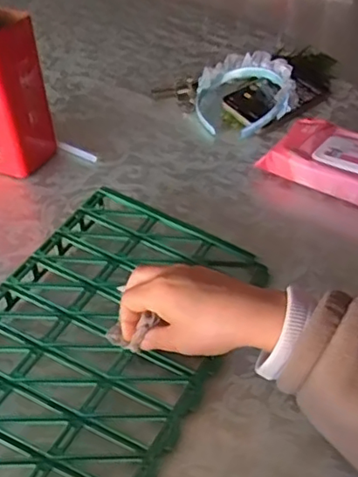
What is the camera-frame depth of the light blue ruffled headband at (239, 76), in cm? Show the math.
Edges: (194, 94), (298, 94)
Actual span parallel to the image plane ≈ 13.5 cm
Apparent span = 298 − 194 = 104 px
Focal length ≈ 580 px
Depth = focal length × actual span / apparent span = 580 × 13.5 / 104 = 75.3 cm
